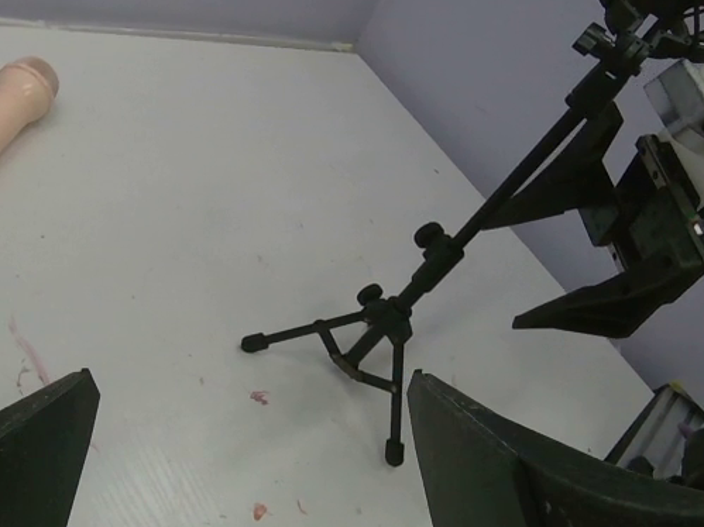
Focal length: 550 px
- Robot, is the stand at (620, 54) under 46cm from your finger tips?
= yes
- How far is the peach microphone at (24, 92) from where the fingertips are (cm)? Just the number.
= 43.2
